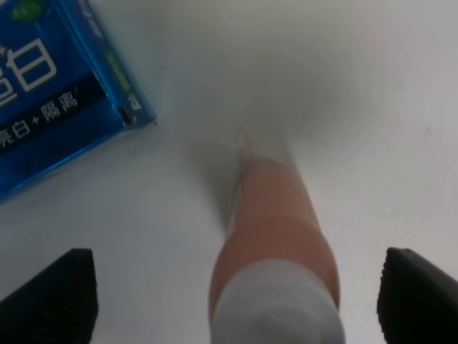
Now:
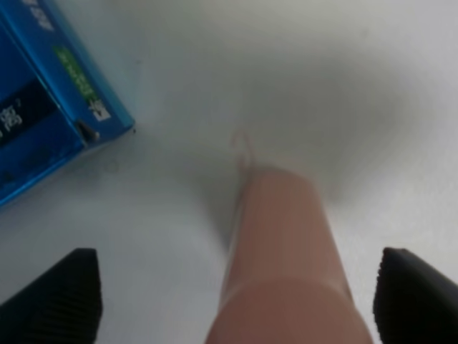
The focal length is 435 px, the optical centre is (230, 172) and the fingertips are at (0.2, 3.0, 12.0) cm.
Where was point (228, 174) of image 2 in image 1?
[229, 163]
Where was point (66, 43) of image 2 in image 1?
[111, 48]
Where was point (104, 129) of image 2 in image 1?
[138, 116]
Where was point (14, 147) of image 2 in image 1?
[69, 123]
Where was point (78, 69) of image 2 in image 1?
[119, 69]
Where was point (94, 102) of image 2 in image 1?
[131, 95]
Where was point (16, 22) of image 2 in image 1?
[80, 29]
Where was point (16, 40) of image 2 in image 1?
[79, 43]
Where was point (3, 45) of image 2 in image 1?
[69, 45]
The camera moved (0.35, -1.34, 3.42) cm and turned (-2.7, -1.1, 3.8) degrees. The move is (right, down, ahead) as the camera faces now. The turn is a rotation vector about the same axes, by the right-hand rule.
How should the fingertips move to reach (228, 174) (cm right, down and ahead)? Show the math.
Same point in image 1: (229, 163)
Lens distortion: small
With the camera's turn undone = (229, 163) rotated by (2.7, 1.1, -3.8) degrees = (236, 142)
Shift in y = 142 - 174 = -32 px
Pixels from centre = 142 - 172 = -30 px
Depth = (focal length * move down - pixels from centre * move ahead) / shift = (435 * (-1.34) - (-30) * 3.42) / (-32) = (-582.9 - (-102.6)) / (-32) = -480.3 / (-32) = 15.0 cm
Right of the camera = (x - centre x) * depth / focal length = (228 - 230) * 15.0 / 435 = -0.1 cm
Down from the camera = (y - centre y) * depth / focal length = (174 - 172) * 15.0 / 435 = 0.1 cm
Offset = (right, down, depth) - fingertips = (-0.1, 0.1, 15.0) - (0.2, 3.0, 12.0) = (-0.3, -2.9, 3.0) cm
Is that point where the fingertips would close? no
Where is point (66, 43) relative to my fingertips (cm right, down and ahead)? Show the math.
Same point in image 1: (111, 48)
Lens distortion: small
With the camera's turn undone = (111, 48) rotated by (2.7, 1.1, -3.8) degrees = (110, 34)
Shift in x = 110 - 66 = 44 px
Pixels from centre = 110 - 230 = -120 px
Depth = (focal length * move right - pixels from centre * move ahead) / shift = (435 * 0.35 - (-120) * 3.42) / 44 = (152.25 - (-410.4)) / 44 = 562.65 / 44 = 12.8 cm
Right of the camera = (x - centre x) * depth / focal length = (66 - 230) * 12.8 / 435 = -4.8 cm
Down from the camera = (y - centre y) * depth / focal length = (43 - 172) * 12.8 / 435 = -3.8 cm
Offset = (right, down, depth) - fingertips = (-4.8, -3.8, 12.8) - (0.2, 3.0, 12.0) = (-5.0, -6.8, 0.8) cm
Is that point where the fingertips would close? no
